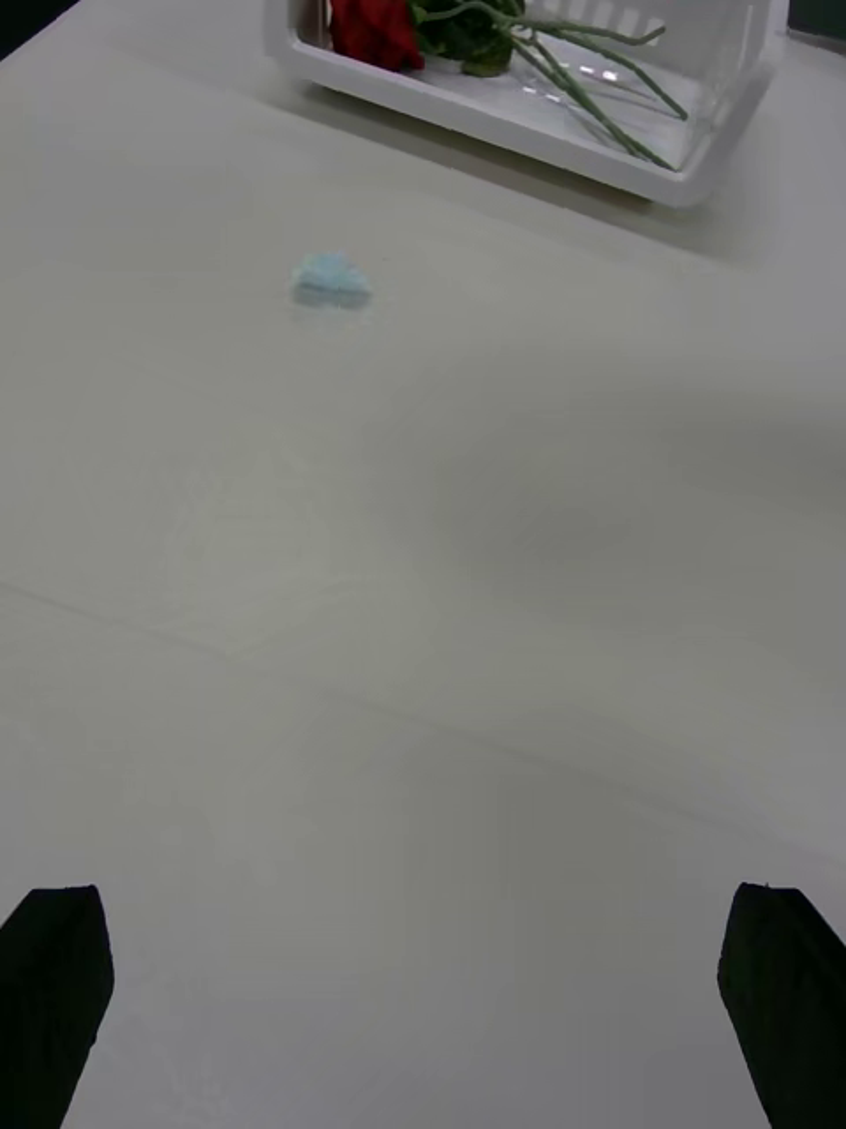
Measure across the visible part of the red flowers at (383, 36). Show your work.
Real span ~ 6.6 cm
Edge pixels: (332, 36), (415, 36)
Span in the image = 415 - 332 = 83 px
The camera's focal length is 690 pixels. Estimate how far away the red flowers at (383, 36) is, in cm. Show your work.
Depth = focal length * real span / span in the image = 690 * 6.6 / 83 = 54.9 cm
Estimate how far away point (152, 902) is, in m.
0.269
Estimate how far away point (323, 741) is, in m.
0.310
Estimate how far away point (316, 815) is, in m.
0.294
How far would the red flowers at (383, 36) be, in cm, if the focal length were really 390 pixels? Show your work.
Depth = focal length * real span / span in the image = 390 * 6.6 / 83 = 31.0 cm
